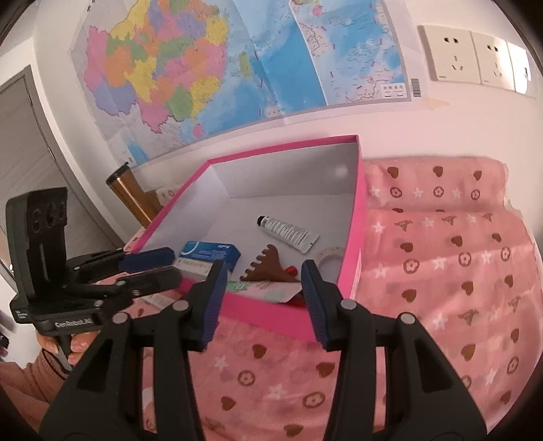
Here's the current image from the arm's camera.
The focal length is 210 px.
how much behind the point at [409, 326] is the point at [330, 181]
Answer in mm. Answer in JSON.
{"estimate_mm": 268}

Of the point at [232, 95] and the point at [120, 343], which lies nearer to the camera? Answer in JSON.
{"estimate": "point at [120, 343]"}

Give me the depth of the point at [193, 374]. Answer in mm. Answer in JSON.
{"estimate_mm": 192}

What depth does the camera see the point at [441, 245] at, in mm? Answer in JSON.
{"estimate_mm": 192}

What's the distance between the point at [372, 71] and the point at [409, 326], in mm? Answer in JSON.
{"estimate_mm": 298}

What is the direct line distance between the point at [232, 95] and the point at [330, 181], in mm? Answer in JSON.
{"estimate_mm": 226}

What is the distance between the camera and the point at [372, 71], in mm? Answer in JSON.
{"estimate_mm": 208}

